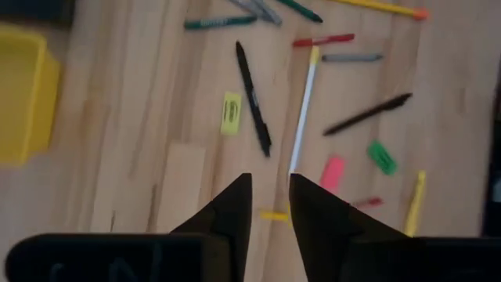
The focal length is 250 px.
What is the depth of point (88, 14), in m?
0.27
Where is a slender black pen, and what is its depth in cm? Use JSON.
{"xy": [261, 128], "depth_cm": 30.9}
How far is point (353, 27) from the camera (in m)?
0.34
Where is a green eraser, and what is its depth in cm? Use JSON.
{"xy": [380, 156], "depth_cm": 34.6}
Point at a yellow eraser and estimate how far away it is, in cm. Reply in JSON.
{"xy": [232, 106], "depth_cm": 30.6}
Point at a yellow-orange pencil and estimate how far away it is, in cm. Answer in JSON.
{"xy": [418, 12], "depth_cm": 35.5}
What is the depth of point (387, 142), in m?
0.35
